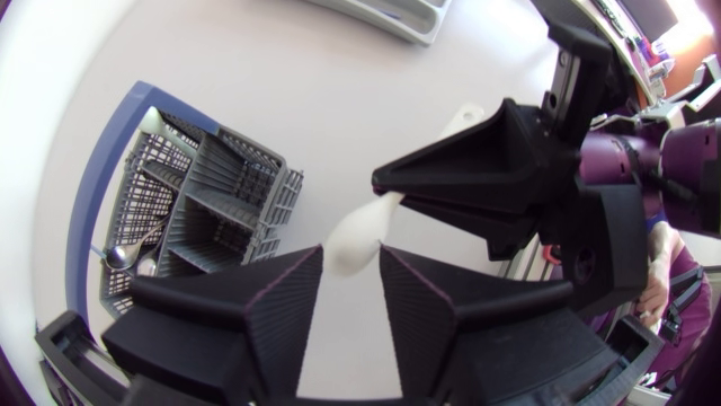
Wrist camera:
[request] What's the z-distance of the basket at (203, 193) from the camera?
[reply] Roughly 19.7 cm from the viewpoint.
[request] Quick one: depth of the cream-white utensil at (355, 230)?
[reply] Roughly 11.2 cm.
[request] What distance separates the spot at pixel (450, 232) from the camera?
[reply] 30.9 cm from the camera.
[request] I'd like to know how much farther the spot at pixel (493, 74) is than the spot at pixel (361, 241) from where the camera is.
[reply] Approximately 24.2 cm.
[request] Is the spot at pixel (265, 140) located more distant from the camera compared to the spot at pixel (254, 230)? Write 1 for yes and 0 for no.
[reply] 1
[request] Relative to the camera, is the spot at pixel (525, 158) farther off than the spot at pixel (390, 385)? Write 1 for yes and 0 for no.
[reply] 0
